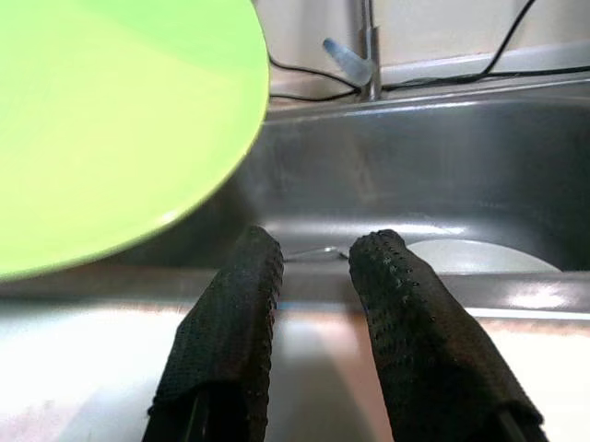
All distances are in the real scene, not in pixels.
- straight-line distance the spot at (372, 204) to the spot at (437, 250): 13.4 cm
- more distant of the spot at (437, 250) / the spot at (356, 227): the spot at (356, 227)
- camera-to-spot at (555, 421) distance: 9.3 cm
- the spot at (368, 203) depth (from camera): 51.3 cm
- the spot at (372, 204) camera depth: 51.2 cm
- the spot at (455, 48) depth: 51.6 cm
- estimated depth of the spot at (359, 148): 48.9 cm
